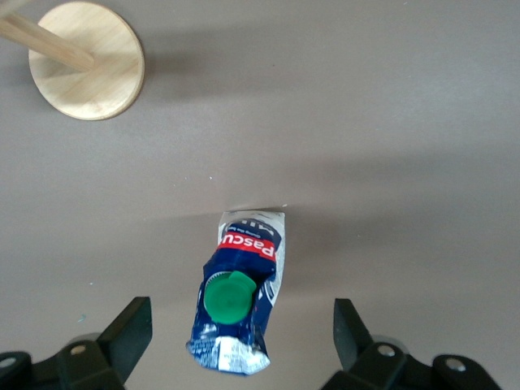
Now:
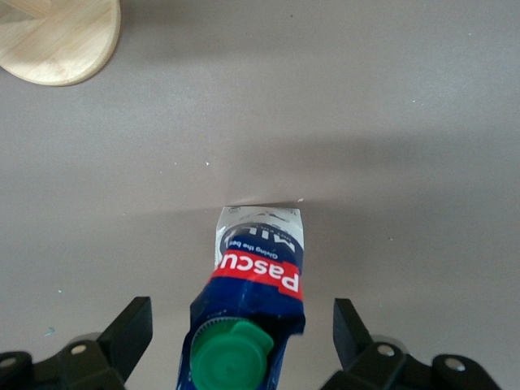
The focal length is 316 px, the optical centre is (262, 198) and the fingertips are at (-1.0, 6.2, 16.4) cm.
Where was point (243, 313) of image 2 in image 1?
[237, 268]
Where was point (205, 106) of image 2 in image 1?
[209, 134]
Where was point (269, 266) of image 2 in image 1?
[254, 242]
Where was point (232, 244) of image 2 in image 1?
[230, 229]
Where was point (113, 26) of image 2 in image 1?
[139, 75]
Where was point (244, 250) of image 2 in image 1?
[238, 232]
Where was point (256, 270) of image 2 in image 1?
[245, 243]
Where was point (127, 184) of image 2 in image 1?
[147, 195]
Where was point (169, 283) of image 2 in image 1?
[179, 273]
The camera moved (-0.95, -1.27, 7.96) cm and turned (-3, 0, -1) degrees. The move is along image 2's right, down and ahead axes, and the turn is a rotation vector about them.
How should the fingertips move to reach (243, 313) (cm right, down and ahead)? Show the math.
In image 1: (237, 268)
Lens distortion: small
With the camera's turn undone = (237, 268) rotated by (3, 0, 1) degrees = (236, 250)
Shift in y = 250 − 313 = -63 px
Pixels from centre = 250 − 198 = 52 px
Depth = (focal length × move down − pixels from centre × move ahead) ÷ shift = (316 × (-1.27) − 52 × 7.96) ÷ (-63) = (-401.32 − 413.92) ÷ (-63) = -815.24 ÷ (-63) = 12.9 cm
Right of the camera = (x − centre x) × depth ÷ focal length = (243 − 262) × 12.9 ÷ 316 = -0.8 cm
Down from the camera = (y − centre y) × depth ÷ focal length = (313 − 198) × 12.9 ÷ 316 = 4.7 cm
Offset = (right, down, depth) − fingertips = (-0.8, 4.7, 12.9) − (-1.0, 6.2, 16.4) = (0.2, -1.5, -3.5) cm
Between the fingers? no
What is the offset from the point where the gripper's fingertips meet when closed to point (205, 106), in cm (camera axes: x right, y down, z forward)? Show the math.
In image 1: (209, 134)
Lens distortion: small, but there's too little parallax to triangulate reliably
Depth ≈ 28.7 cm
Right of the camera = (x − centre x) × depth ÷ focal length = (205 − 262) × 28.7 ÷ 316 = -5.2 cm
Down from the camera = (y − centre y) × depth ÷ focal length = (106 − 198) × 28.7 ÷ 316 = -8.4 cm
Offset = (right, down, depth) − fingertips = (-5.2, -8.4, 28.7) − (-1.0, 6.2, 16.4) = (-4.2, -14.6, 12.3) cm
Between the fingers? no
